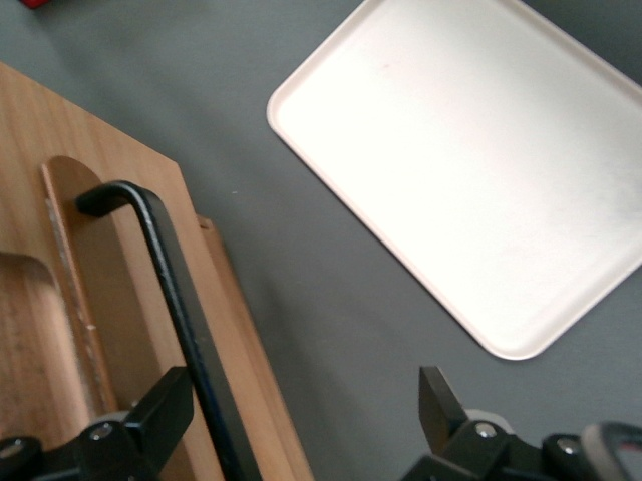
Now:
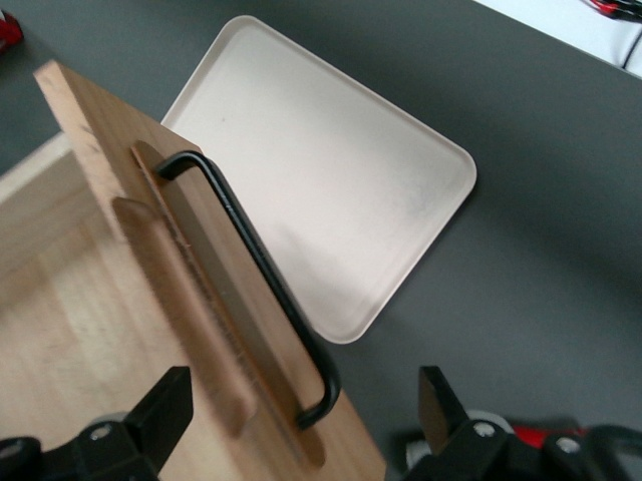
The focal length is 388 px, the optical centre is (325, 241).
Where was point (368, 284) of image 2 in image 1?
[552, 289]
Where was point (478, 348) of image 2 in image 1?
out of view
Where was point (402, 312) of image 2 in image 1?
[593, 332]
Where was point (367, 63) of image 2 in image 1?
[587, 22]
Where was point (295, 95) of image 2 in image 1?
[485, 49]
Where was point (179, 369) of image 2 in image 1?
on the gripper
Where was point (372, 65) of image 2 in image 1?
[593, 25]
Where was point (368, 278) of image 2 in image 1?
[553, 282]
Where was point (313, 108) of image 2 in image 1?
[506, 68]
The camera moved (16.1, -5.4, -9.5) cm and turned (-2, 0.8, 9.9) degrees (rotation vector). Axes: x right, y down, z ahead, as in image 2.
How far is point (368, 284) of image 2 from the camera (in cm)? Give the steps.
Match in image 1: (552, 289)
Lens distortion: small
Corrected for the turn = (552, 289) rotated by (2, -0.8, -9.9) degrees = (548, 236)
Disparity in x = 548 - 368 = 180 px
Pixels from centre = 548 - 325 = 223 px
Depth = (focal length * move right - pixels from centre * move ahead) / disparity = (388 * 16.1 - 223 * (-9.5)) / 180 = (6246.8 - (-2118.5)) / 180 = 8365.3 / 180 = 46.5 cm
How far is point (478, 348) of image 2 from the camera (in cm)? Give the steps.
Match in image 1: out of view, so can't triangulate
Depth ≈ 43.1 cm
